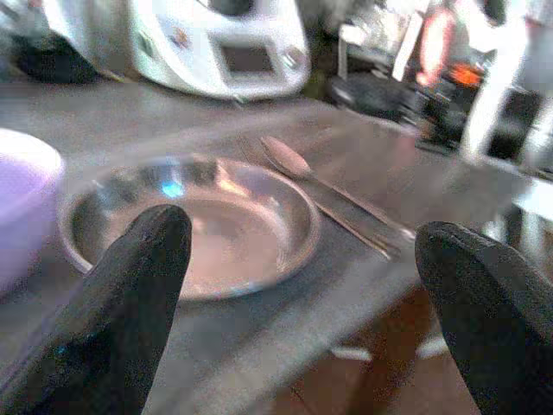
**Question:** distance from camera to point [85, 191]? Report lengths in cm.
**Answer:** 22.2 centimeters

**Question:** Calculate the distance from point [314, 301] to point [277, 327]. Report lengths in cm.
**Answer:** 3.1 centimeters

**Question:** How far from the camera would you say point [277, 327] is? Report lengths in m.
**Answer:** 0.192 meters

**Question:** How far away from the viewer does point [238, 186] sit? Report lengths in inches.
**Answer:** 11.3 inches

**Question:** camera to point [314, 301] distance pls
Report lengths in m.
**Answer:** 0.212 meters

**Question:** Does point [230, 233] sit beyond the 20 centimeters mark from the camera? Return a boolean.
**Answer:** True

